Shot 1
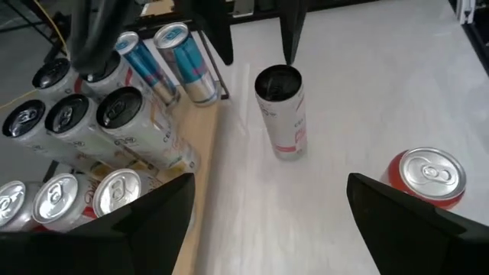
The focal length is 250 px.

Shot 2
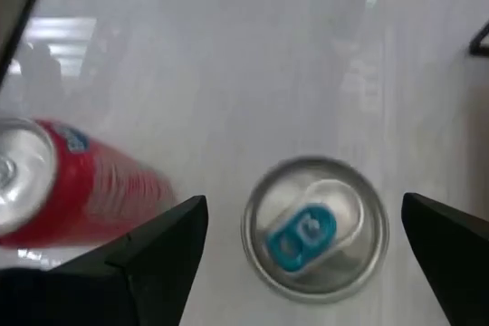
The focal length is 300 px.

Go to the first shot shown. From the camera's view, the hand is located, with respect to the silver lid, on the left.
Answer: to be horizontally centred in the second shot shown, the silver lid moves right.
